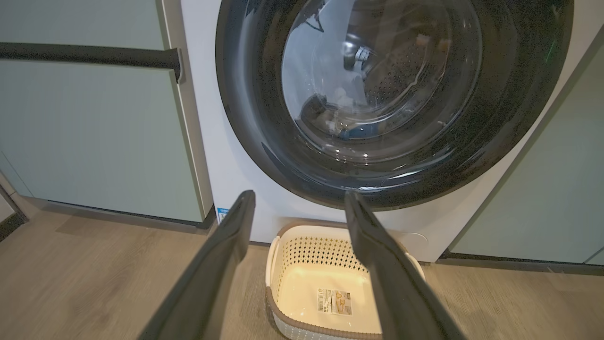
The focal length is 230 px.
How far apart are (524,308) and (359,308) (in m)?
0.438

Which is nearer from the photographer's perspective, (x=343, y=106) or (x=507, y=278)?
(x=343, y=106)

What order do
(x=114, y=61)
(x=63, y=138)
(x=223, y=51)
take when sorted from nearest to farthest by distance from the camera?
(x=223, y=51) → (x=114, y=61) → (x=63, y=138)

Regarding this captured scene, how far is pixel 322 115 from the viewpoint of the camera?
0.419 m

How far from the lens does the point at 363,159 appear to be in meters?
0.455

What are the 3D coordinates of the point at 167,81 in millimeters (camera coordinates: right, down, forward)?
(-230, -143, 394)

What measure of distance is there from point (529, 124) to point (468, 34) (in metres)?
0.157

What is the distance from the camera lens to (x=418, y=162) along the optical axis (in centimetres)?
41.0

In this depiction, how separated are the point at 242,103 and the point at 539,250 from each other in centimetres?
79.0

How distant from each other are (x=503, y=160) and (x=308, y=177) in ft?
1.177

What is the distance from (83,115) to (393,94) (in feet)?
1.952

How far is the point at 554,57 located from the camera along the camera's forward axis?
27.3 centimetres

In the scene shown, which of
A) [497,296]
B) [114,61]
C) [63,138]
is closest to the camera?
[114,61]

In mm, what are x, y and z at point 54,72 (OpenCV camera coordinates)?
(-454, -171, 399)

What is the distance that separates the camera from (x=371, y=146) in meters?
0.443

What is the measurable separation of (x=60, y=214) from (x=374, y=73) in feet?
3.266

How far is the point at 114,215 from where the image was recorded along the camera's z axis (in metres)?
0.714

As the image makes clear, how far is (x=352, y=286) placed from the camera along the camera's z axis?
567 millimetres

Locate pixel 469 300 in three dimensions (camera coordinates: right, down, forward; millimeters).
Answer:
(424, 342, 565)

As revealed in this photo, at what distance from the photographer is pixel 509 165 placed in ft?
1.366

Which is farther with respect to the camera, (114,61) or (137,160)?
(137,160)

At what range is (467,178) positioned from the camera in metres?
0.392

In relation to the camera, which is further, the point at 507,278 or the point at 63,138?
the point at 507,278
